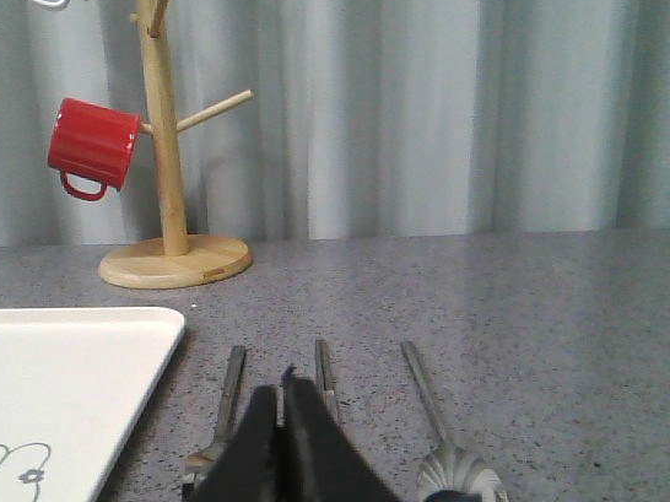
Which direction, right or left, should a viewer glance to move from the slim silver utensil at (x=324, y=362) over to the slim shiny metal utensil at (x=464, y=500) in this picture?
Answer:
right
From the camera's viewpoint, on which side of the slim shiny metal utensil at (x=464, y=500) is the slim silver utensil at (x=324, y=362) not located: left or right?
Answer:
right
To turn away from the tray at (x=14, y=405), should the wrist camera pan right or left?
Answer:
right
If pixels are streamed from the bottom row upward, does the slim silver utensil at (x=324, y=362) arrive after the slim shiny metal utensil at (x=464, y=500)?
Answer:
yes
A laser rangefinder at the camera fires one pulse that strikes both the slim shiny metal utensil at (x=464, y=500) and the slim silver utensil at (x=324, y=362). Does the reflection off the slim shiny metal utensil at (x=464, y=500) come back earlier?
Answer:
yes
